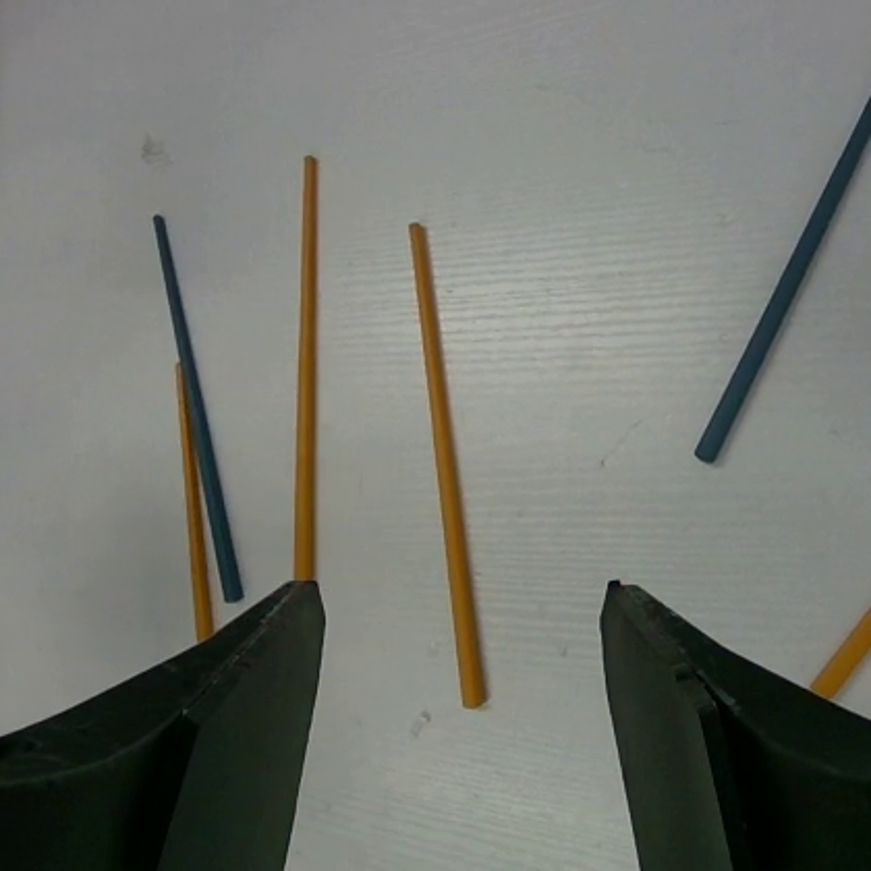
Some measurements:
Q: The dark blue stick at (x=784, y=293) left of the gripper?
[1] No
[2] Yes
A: 1
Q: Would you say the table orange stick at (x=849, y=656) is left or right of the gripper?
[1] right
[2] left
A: 1
